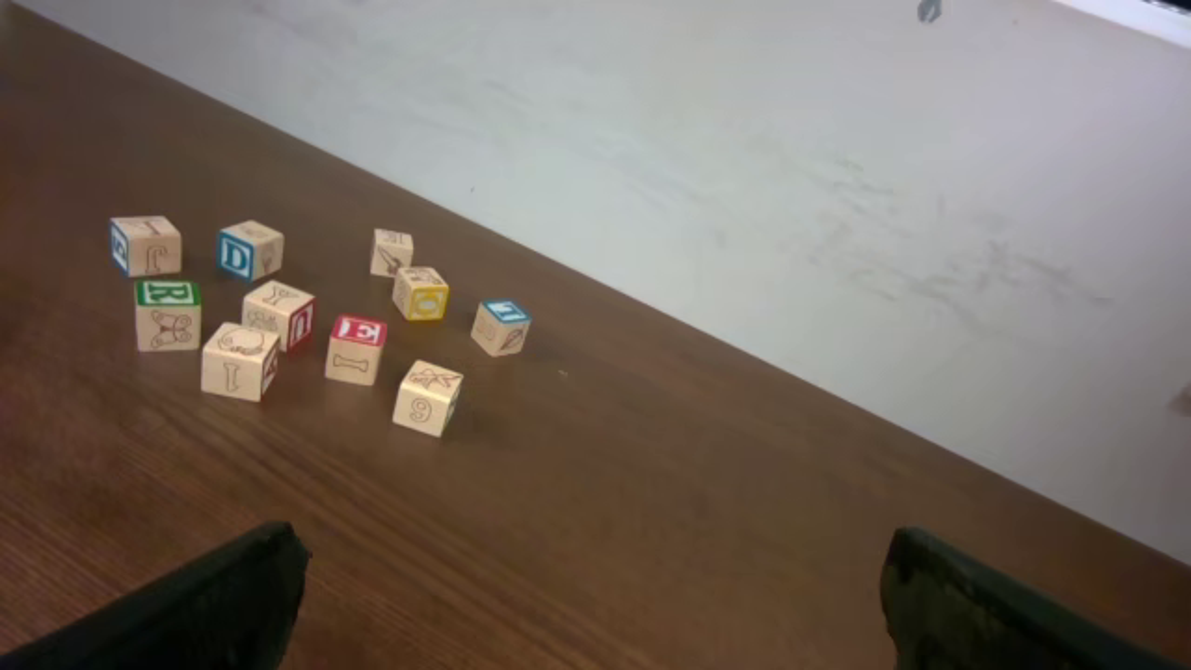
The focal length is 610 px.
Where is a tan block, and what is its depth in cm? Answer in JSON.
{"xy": [242, 347], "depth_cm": 32.8}
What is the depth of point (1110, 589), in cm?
47.5
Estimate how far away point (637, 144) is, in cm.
59.0
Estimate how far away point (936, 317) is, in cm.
55.5
